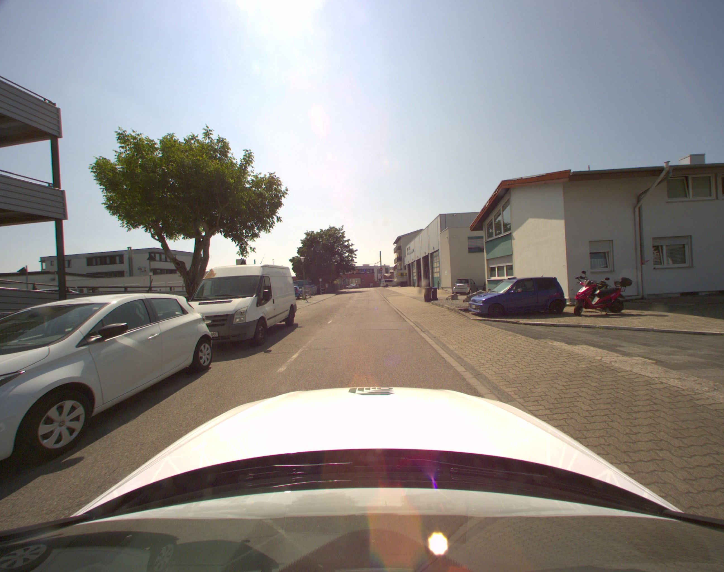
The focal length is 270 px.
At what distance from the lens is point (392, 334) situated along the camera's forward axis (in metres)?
7.84

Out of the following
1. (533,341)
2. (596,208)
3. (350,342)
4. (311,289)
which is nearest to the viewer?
(533,341)

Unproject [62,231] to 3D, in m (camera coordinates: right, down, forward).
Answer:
(-11.33, -1.93, 10.08)

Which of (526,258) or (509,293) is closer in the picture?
(509,293)

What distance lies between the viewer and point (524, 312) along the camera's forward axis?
10.2 m

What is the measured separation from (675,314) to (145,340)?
1294 centimetres

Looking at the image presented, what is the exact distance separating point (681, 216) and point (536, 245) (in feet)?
17.7

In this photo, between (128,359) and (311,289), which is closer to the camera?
(128,359)

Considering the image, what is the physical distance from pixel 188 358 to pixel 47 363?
2.15 meters

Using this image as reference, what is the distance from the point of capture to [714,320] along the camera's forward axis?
6.92 metres

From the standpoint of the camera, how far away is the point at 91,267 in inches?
2319

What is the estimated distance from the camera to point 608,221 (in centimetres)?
1166

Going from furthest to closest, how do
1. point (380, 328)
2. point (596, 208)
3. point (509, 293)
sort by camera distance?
point (596, 208) → point (509, 293) → point (380, 328)

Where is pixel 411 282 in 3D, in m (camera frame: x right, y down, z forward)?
(9.80, -0.35, 59.82)

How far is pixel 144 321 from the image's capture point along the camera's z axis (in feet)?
13.7

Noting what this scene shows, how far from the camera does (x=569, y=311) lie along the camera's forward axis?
9724mm

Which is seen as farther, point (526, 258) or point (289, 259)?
point (289, 259)

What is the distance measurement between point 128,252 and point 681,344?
76653 mm

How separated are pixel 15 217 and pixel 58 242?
1.75 meters

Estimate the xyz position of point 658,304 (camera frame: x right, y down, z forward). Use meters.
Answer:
(10.52, 0.73, 9.78)

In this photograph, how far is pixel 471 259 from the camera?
28.0 m

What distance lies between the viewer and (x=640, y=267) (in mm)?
11577

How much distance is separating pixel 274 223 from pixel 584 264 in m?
14.9
